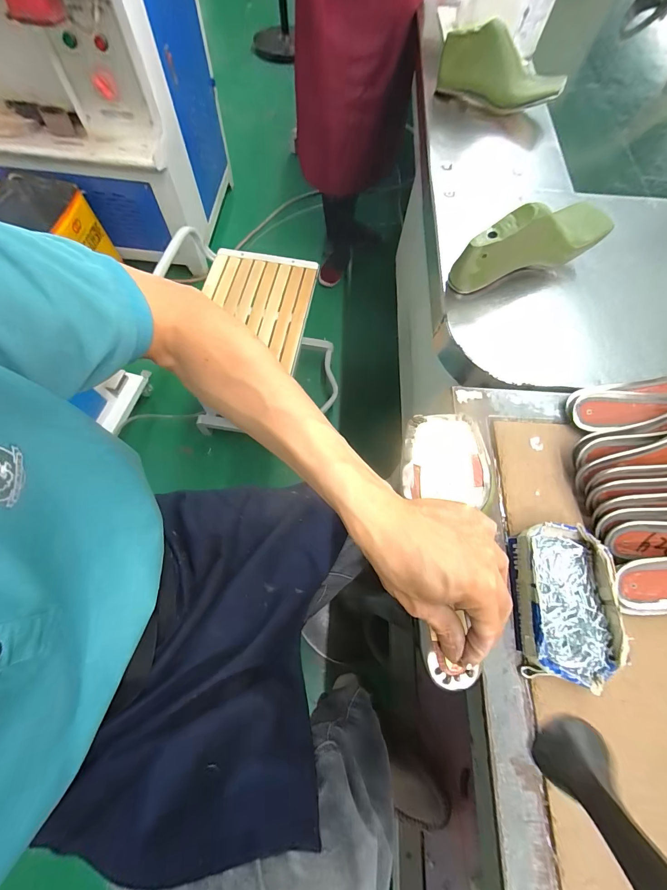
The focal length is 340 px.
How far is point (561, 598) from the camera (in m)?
0.296
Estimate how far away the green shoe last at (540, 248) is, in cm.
45.2
